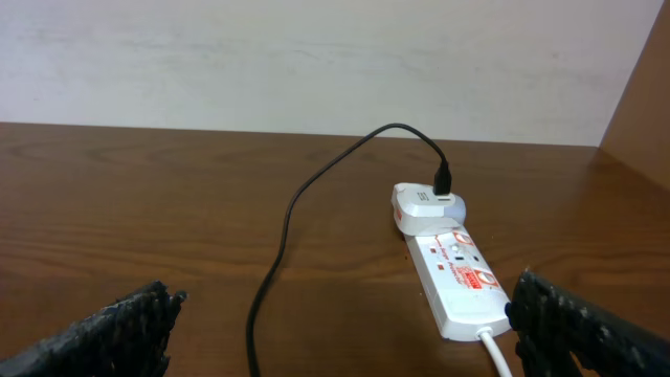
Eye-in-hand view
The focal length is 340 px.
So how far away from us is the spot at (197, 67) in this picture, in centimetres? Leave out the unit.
55.5
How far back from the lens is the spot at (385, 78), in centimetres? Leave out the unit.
57.4
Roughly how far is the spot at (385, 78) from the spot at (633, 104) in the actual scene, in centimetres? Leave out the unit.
43.1
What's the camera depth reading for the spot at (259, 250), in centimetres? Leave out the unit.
34.7
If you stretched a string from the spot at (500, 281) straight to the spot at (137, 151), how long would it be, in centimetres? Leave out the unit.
51.8
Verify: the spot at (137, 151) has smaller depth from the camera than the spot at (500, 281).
no
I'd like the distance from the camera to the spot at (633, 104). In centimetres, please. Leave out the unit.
57.9
